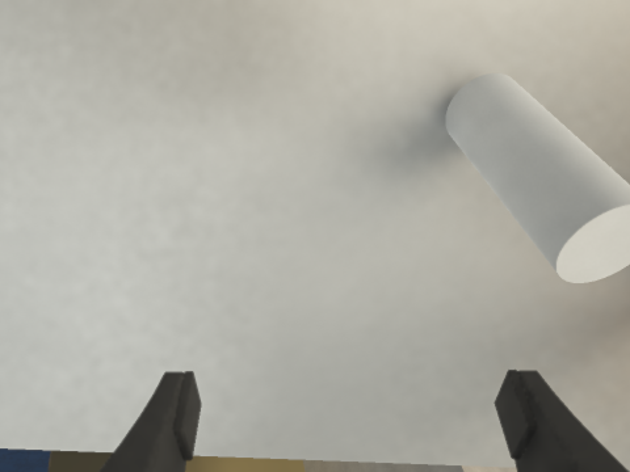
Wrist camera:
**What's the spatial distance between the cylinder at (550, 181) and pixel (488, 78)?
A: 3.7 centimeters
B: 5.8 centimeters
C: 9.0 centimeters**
B

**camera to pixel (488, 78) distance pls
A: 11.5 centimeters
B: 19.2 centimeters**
B

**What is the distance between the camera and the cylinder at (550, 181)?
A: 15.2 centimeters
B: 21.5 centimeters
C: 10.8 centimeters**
A

